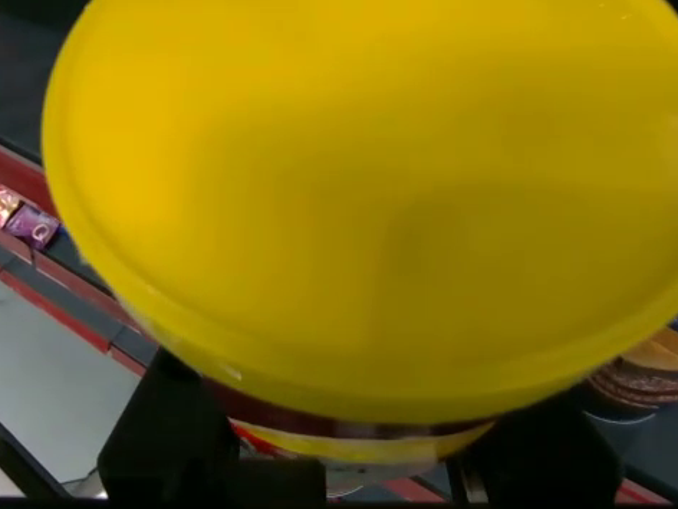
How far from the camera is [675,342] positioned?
181 millimetres

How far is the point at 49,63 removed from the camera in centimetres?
44.9

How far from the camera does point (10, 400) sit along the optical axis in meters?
1.149

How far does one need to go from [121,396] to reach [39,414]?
0.216 meters

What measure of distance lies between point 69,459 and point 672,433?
1.219 meters

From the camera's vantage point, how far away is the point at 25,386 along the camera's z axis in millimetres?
1162

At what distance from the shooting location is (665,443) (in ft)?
0.835

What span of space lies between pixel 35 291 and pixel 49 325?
10.3 cm

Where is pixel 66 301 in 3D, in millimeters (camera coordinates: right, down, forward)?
(-731, 127, 1206)

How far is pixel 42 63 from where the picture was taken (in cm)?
44.9

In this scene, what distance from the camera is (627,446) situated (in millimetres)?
255

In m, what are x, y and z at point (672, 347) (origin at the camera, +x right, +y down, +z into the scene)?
(0.119, 0.033, 0.183)

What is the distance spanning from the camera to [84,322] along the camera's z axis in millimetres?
1176

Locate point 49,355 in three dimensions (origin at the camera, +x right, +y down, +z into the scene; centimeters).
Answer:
(-77.4, 27.2, 119.5)

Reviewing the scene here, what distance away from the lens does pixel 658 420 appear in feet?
0.854
